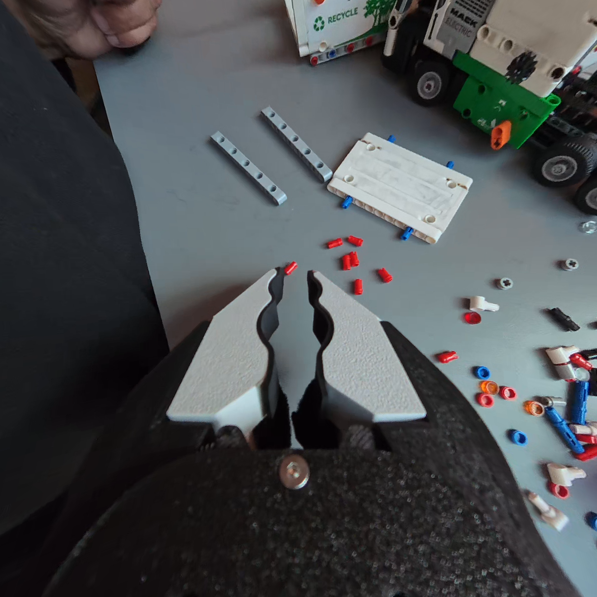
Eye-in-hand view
[request] Estimate the distance that separates the surface at <323, 568> and the surface at <27, 36>. Round it.
[reply] about 29 cm
[request] Which lies at the greater depth: the surface at <52, 509> or the surface at <472, 468>?
[reply] the surface at <52, 509>
[request] How far off is the surface at <27, 36> from whoever took this picture? Round it.
[reply] about 15 cm
[request] How far does the surface at <323, 568> lie from the point of view of this shot? Round it.
[reply] about 4 cm
